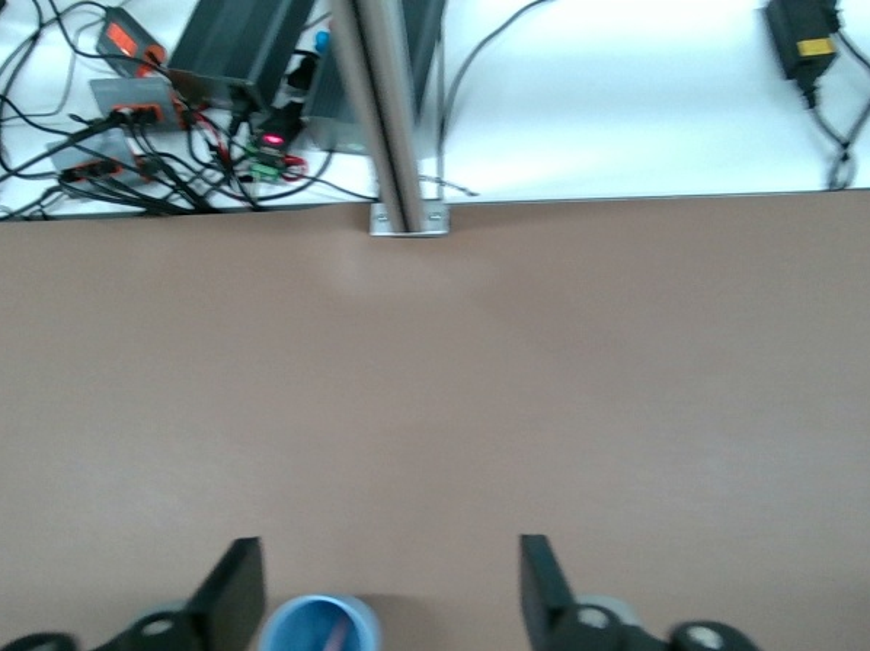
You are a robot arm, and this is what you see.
**Quick sanity check: is the cup closer than 0.14 meters to the end effector tips?**
Nope

**Quick sanity check: is the metal post closer than 0.2 meters to the end effector tips?**
Nope

